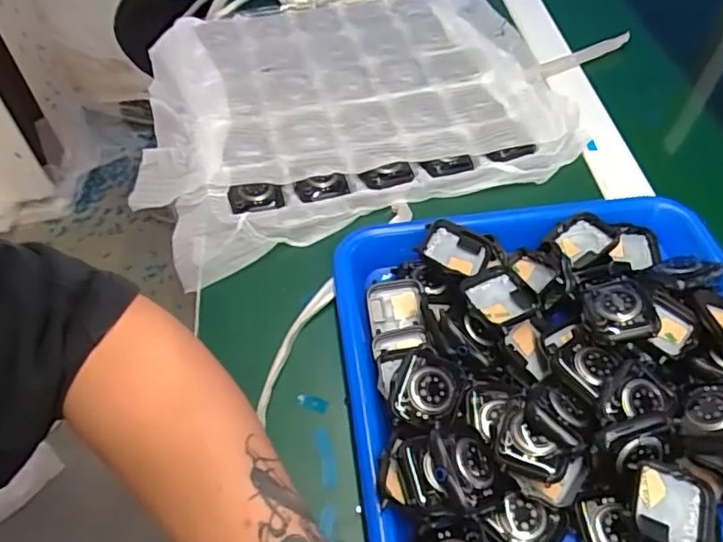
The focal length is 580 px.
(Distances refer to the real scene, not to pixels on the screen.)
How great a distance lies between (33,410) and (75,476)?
87.1 cm

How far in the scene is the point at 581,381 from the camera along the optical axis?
0.304 metres

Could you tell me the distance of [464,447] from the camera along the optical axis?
0.283 m

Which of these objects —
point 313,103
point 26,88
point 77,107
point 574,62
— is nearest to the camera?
point 313,103

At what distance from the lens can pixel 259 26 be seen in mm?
584

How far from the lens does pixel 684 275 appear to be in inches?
13.51

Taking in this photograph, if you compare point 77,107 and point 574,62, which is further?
point 77,107

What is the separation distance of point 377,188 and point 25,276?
0.233m

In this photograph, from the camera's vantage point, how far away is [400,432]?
29.8cm

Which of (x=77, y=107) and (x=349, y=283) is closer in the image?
(x=349, y=283)

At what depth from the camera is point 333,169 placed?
44.2 centimetres

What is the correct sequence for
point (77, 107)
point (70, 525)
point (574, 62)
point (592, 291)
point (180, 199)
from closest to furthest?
point (592, 291) → point (180, 199) → point (574, 62) → point (70, 525) → point (77, 107)

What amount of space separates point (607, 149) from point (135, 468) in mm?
423

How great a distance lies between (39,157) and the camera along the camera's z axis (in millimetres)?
1358

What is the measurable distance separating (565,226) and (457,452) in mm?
185

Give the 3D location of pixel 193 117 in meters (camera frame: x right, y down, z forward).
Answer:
(-0.132, -0.121, 0.478)

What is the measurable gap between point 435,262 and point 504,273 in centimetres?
4.4

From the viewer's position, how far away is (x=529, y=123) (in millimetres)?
460

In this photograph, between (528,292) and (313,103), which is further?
(313,103)

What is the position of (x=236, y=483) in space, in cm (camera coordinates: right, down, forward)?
(-5.0, 8.6, 23.9)

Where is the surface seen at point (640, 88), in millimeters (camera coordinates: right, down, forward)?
(489, -320, 1001)

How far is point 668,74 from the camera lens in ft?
3.259

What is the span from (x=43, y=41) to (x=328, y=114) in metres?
1.241
